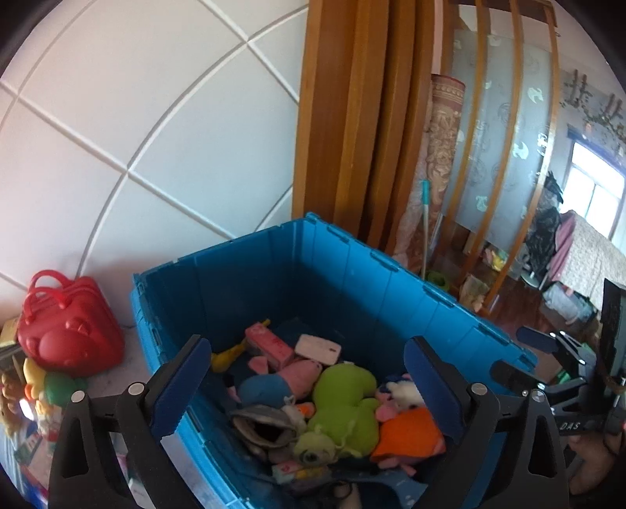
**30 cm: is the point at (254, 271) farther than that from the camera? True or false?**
True.

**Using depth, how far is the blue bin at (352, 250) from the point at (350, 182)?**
In the real scene, the blue bin at (352, 250) and the point at (350, 182) are separated by 27.8 cm, point to point.

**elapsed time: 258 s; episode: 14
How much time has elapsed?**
258 s

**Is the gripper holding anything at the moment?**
No, its jaws are open and nothing is held between them.

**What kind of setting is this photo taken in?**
Indoors, in a home

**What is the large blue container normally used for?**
It is normally used for storing or carrying things.

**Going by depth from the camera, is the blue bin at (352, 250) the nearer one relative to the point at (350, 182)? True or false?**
True.

